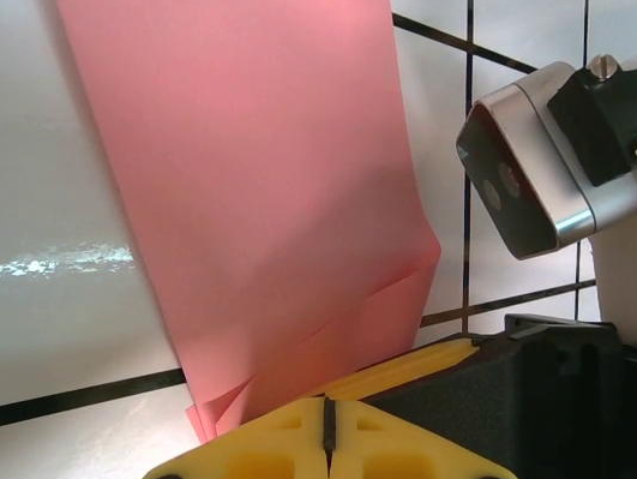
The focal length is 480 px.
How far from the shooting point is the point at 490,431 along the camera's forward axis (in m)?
0.09

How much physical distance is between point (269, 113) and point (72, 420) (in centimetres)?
8.5

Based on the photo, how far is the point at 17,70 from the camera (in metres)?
0.09

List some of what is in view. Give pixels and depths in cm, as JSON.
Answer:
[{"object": "pink paper", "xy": [265, 175], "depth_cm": 12.5}]

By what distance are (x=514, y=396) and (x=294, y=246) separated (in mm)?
67

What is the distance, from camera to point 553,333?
0.10m

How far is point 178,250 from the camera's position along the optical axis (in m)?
0.11

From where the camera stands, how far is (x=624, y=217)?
0.344 ft

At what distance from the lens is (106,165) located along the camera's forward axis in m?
0.10

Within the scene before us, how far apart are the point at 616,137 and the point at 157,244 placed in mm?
100

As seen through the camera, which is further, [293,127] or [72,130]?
[293,127]

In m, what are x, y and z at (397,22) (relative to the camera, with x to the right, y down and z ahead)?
(0.026, -0.070, 0.154)

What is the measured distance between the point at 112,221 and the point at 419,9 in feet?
0.40

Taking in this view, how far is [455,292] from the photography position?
179 mm

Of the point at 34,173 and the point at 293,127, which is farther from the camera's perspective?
the point at 293,127

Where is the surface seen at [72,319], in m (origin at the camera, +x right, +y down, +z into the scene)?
(-0.051, 0.017, 0.097)

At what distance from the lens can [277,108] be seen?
4.98 inches

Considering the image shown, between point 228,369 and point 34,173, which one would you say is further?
point 228,369
